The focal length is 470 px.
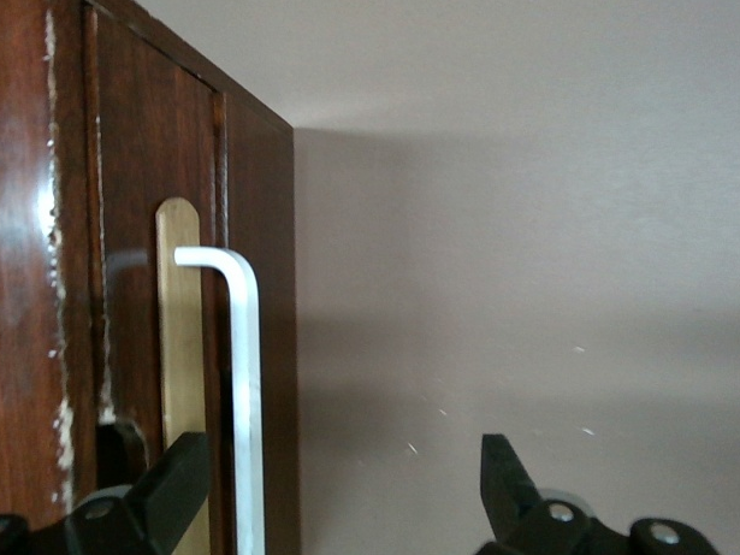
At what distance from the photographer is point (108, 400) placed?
0.158 meters

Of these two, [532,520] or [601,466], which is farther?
[601,466]

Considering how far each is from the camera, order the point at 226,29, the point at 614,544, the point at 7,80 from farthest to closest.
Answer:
the point at 226,29 > the point at 7,80 > the point at 614,544

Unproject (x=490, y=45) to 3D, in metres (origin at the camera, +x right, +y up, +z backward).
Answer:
(0.081, 0.157, -0.314)

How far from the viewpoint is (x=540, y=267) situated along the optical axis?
1.029 feet

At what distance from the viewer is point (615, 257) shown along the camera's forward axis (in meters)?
0.304

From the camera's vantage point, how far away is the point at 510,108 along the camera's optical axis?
31.4cm

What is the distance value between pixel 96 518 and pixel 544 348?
0.277 meters

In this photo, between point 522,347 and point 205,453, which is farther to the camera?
point 522,347

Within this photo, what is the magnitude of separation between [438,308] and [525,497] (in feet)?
0.714

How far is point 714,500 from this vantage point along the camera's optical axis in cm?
29.7

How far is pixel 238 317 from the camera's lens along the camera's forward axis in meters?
0.187

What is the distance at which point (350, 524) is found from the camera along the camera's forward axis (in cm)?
34.8

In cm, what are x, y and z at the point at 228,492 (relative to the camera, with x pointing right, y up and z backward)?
(-6.7, -10.2, -22.0)

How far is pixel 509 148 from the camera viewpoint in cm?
31.5

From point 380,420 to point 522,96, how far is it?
0.247 metres

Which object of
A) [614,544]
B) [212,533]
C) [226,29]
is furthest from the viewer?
[226,29]

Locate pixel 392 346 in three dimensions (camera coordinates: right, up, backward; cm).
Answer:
(1.6, -4.9, -33.6)

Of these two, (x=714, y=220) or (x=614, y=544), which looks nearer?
(x=614, y=544)

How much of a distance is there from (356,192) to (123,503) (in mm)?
257

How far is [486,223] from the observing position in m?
0.320

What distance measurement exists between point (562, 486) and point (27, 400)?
313mm

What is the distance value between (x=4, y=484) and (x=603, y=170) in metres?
0.339
